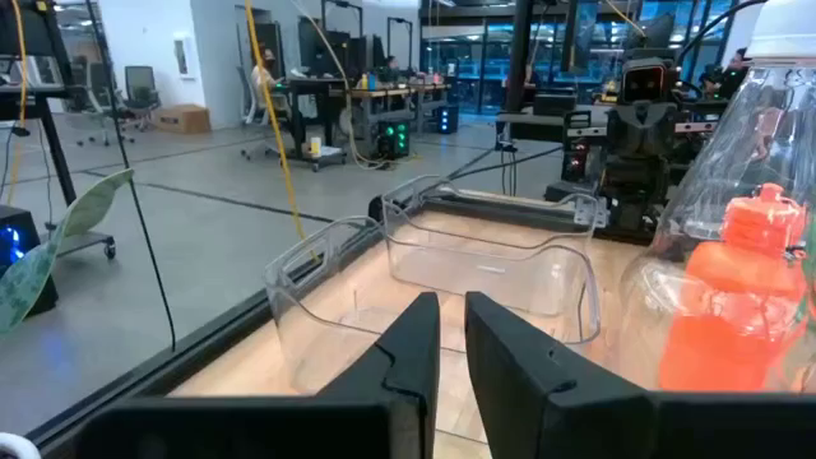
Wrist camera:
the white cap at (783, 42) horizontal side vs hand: right
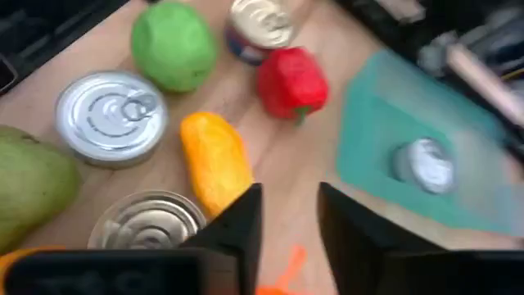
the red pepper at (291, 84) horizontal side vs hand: right
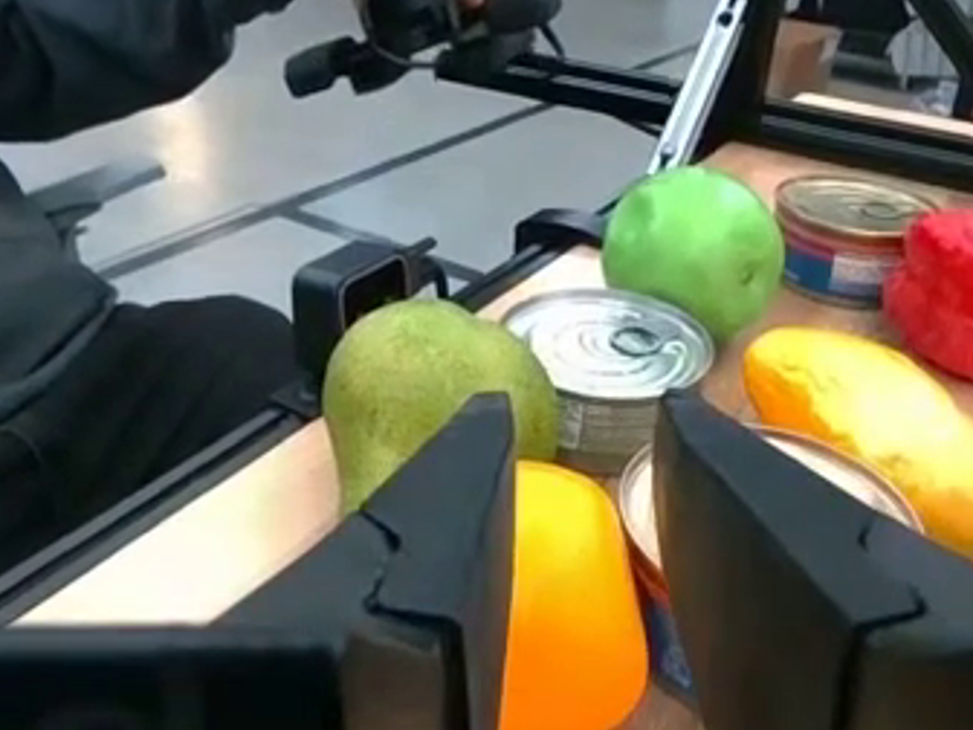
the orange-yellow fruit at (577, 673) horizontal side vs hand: right
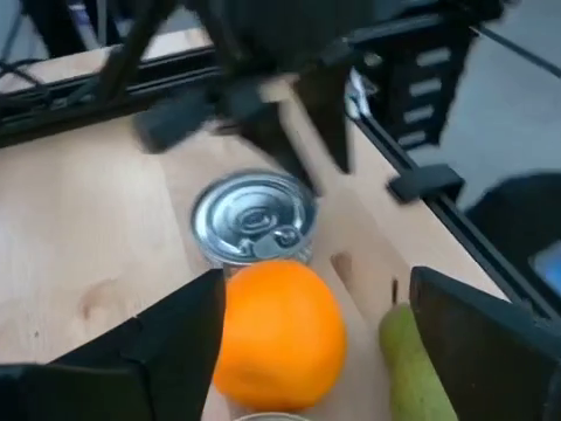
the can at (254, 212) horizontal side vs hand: left
